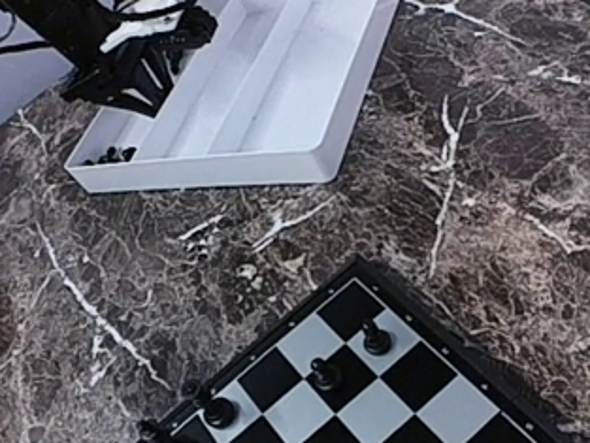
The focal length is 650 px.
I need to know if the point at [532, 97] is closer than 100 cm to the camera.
yes
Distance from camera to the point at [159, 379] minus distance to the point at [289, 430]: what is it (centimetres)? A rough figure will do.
The point at [159, 379] sits deeper in the scene than the point at [289, 430], by 8 cm.
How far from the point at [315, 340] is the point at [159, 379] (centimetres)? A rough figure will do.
distance from the point at [159, 379] to the point at [315, 340] is roughly 12 cm
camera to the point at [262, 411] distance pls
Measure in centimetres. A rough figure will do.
The point at [262, 411] has a depth from the camera of 36 cm.
